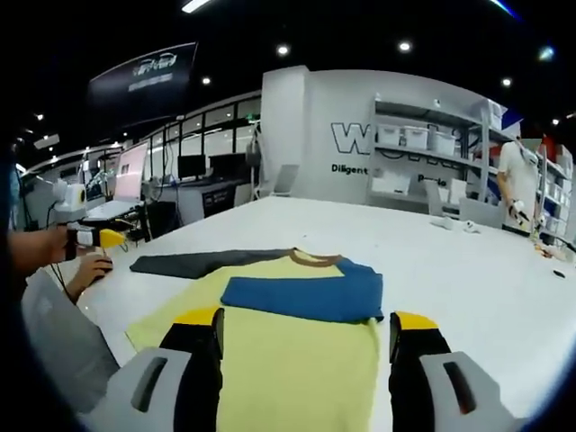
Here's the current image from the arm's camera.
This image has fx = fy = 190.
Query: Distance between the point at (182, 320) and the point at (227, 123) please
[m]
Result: roughly 4.40m
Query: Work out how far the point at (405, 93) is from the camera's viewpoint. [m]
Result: Estimated at 1.93m.
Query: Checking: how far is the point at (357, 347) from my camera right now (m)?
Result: Approximately 0.22m.
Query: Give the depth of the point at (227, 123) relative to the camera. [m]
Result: Maybe 3.53m.
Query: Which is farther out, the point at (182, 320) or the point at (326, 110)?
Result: I think the point at (326, 110).
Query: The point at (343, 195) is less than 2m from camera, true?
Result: no
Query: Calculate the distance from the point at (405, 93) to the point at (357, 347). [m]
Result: That's roughly 3.07m.
